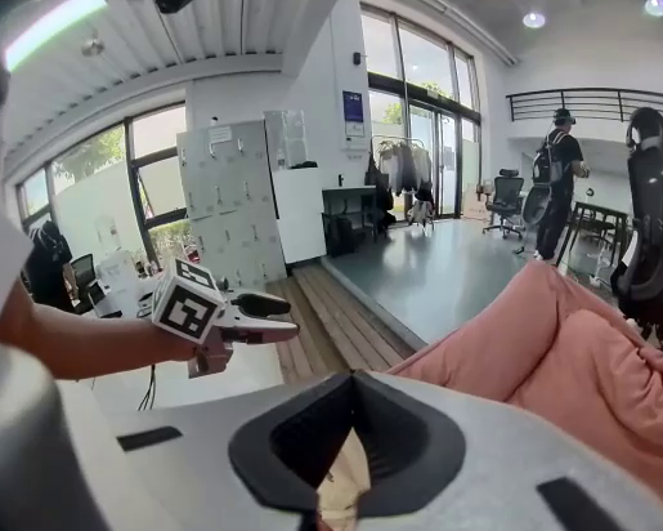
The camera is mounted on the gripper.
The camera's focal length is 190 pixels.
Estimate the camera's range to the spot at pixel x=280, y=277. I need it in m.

2.40

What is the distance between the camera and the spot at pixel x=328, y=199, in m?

2.53

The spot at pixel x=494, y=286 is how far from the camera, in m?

1.23

